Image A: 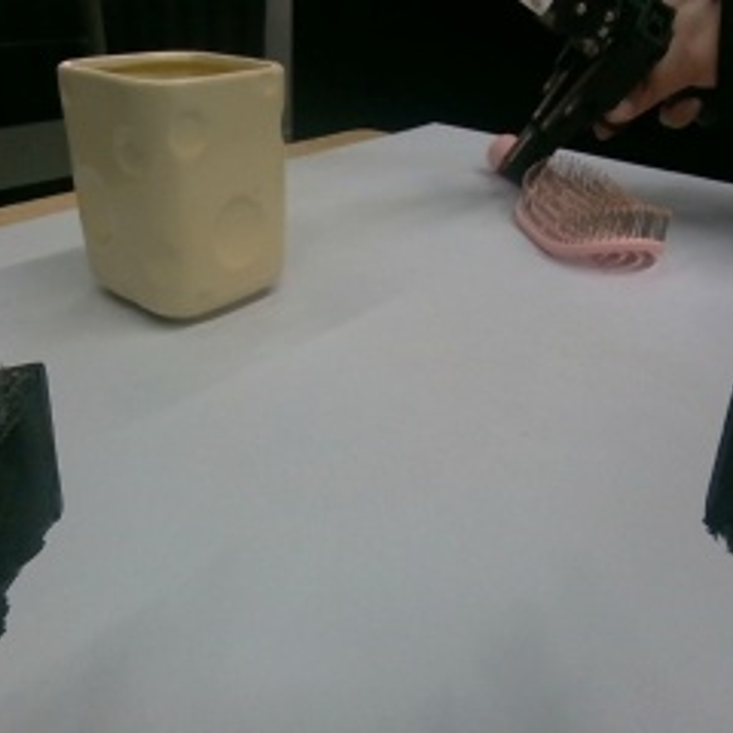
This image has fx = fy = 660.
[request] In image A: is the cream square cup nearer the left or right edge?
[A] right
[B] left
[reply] [B] left
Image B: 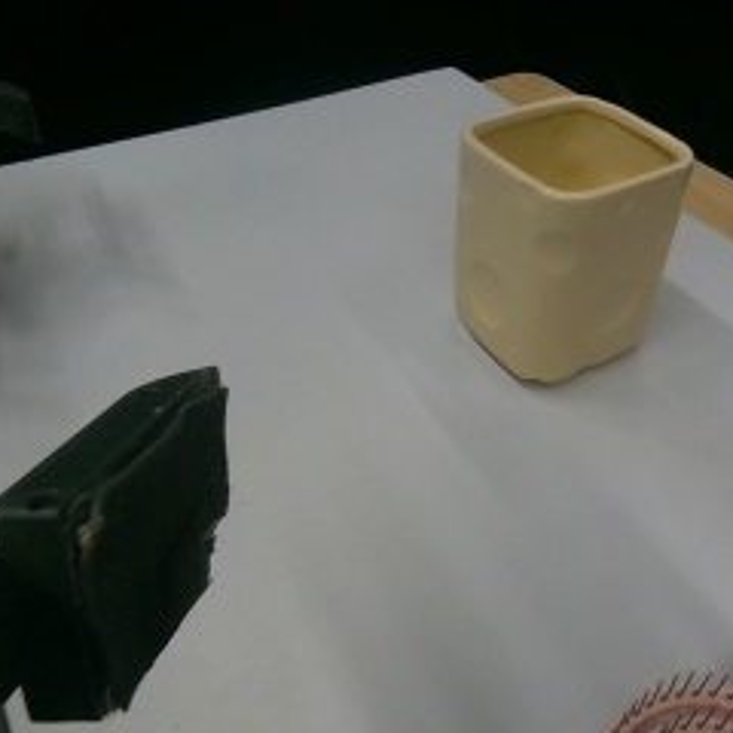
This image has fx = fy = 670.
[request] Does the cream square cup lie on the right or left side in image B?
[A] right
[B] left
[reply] [A] right
